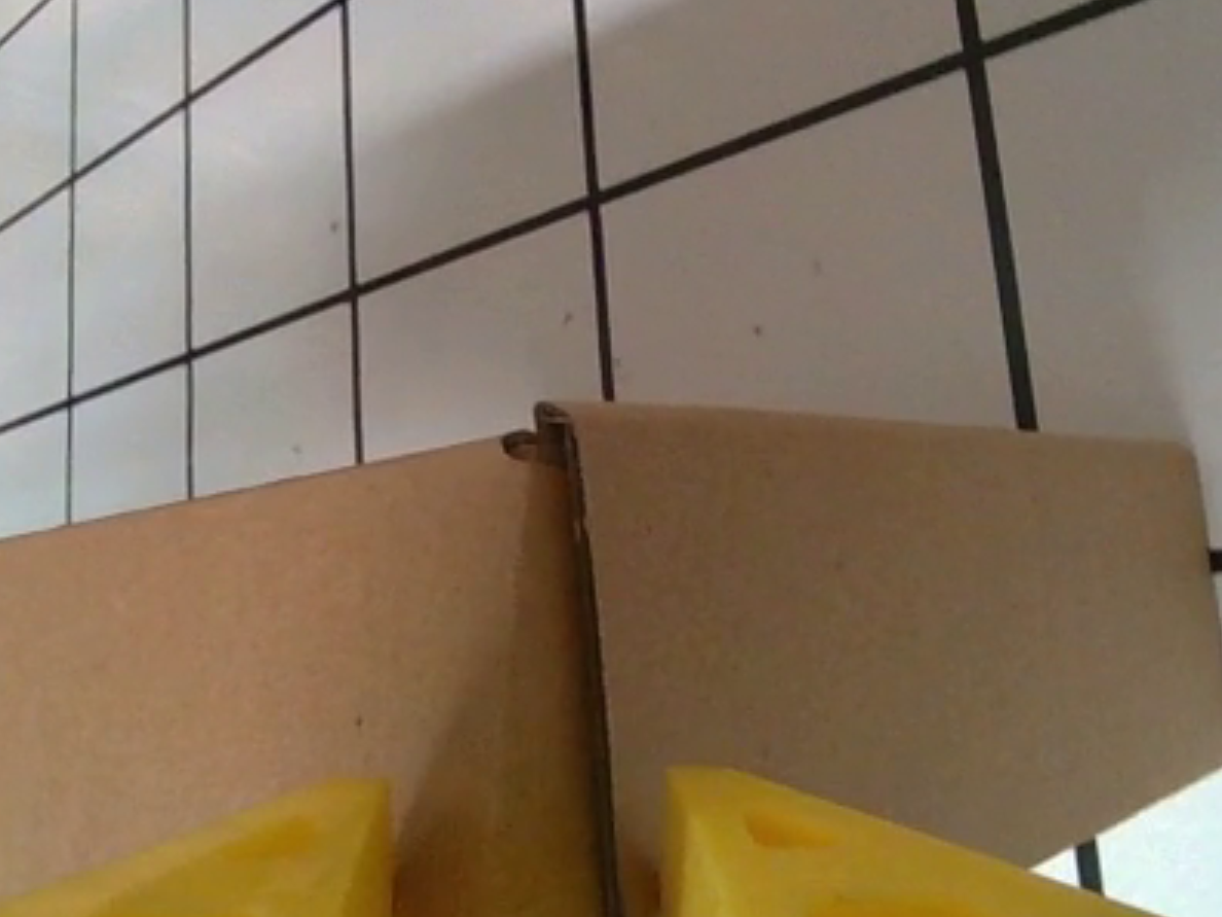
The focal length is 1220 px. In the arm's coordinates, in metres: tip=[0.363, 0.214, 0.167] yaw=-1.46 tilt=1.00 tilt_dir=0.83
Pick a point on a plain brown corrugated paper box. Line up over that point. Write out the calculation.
Plain brown corrugated paper box: pixel (948, 631)
Where the gripper would land: (526, 839)
Error right in the picture ≈ 0.004 m
Error up in the picture ≈ 0.016 m
Picture right, in the arm's axes = (cos(yaw), sin(yaw)) = (cos(-1.46), sin(-1.46)) = (0.111, -0.994)
Picture up, in the arm's axes = (-sin(yaw), cos(yaw)) = (0.994, 0.111)
Move = error right * picture right + error up * picture up = 0.004 * (0.111, -0.994) + 0.016 * (0.994, 0.111) = (0.016, -0.002) m
Target = tip + move = (0.363, 0.214) + (0.016, -0.002) = (0.379, 0.212) m
Distance to move = sqrt(0.016^2 + (-0.002)^2) = 0.016 m
Already lined up (within 0.02 m)? 0.016 < 0.02, so yes
